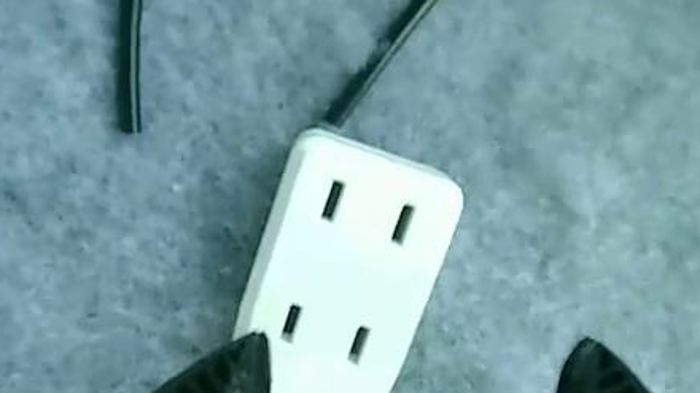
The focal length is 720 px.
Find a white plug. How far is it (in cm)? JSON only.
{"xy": [363, 217], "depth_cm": 11.8}
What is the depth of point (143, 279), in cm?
13.2
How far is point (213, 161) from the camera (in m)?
0.130
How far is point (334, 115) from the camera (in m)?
0.131
